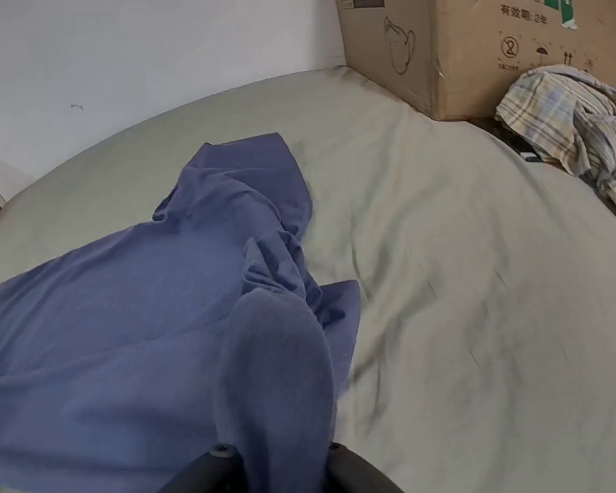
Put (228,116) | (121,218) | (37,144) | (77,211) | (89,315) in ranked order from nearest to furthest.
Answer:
(89,315), (121,218), (77,211), (228,116), (37,144)

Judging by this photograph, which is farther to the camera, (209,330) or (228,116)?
(228,116)

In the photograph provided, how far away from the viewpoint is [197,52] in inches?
32.33

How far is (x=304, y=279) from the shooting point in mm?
235

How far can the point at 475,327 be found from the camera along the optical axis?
0.197 metres

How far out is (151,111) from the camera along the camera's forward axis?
906 mm

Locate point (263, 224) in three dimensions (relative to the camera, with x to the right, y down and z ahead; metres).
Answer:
(-0.039, -0.021, 0.273)

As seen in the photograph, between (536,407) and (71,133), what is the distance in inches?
53.29

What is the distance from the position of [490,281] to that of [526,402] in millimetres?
102

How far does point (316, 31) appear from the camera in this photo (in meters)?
0.848

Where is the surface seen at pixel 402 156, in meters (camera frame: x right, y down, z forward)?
(0.123, -0.120, 0.381)

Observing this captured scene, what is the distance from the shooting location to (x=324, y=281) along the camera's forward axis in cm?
24.8

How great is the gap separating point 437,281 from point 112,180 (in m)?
0.604

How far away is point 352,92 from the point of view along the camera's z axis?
2.065ft

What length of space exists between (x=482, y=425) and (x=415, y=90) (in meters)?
0.557

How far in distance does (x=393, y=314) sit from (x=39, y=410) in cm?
33.1

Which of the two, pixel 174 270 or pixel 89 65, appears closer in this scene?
pixel 174 270

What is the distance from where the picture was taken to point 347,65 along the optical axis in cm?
90.3

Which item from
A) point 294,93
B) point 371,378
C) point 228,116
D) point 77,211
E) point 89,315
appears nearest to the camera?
point 371,378

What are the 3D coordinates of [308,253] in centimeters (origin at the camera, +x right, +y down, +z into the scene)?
(0.0, 0.6, 27.5)

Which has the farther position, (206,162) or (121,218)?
(121,218)

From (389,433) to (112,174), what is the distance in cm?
67.4

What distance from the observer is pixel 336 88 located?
672mm
